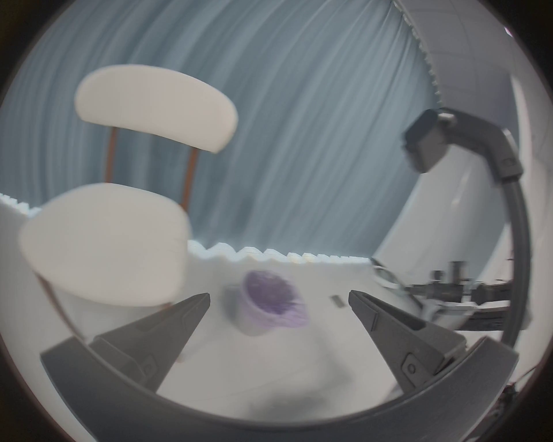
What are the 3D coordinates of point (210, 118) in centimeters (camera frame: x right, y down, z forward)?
(-16.8, -26.1, 31.3)

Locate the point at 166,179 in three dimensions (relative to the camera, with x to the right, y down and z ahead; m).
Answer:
(-0.509, -0.192, 0.582)

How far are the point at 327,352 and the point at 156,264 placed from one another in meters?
0.840

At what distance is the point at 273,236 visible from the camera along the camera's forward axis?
99.2 centimetres

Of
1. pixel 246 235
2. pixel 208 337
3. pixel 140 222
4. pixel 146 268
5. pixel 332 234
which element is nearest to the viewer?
pixel 146 268

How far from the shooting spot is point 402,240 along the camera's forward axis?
166.9 centimetres

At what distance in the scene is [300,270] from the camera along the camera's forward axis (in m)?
1.159

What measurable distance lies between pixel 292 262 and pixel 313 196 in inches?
22.63

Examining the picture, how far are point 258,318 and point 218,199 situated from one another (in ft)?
1.823

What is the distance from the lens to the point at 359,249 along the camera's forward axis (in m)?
1.630

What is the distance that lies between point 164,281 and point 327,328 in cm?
89.1

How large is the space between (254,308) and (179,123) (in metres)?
0.572

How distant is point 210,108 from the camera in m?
0.304

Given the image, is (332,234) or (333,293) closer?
(333,293)

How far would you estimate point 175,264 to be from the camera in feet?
0.750

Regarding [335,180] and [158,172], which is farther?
[335,180]

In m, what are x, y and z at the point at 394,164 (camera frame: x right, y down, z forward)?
(1.101, -0.534, 1.123)

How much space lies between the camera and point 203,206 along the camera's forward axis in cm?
73.0

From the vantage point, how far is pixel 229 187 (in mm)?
732

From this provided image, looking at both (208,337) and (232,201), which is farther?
(232,201)

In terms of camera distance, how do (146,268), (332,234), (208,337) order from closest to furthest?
(146,268), (208,337), (332,234)

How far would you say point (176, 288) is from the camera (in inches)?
7.79

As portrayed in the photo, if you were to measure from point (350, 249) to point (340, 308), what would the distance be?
0.767 metres
